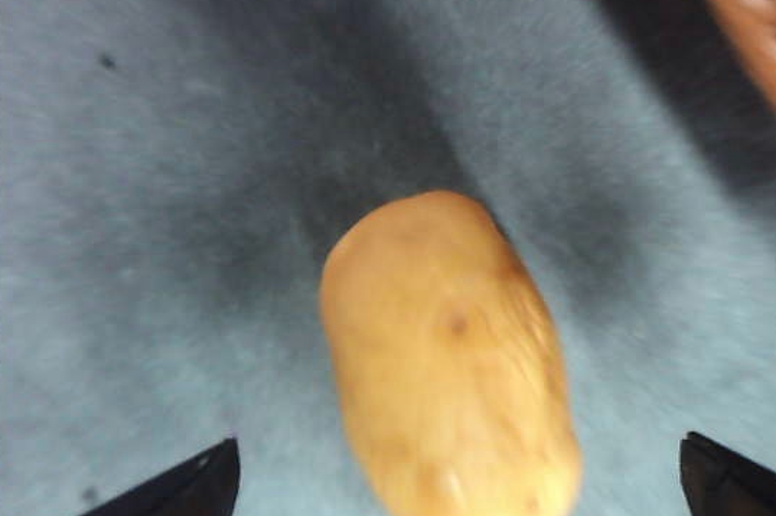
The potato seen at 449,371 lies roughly 2.0 cm from the fingertips.
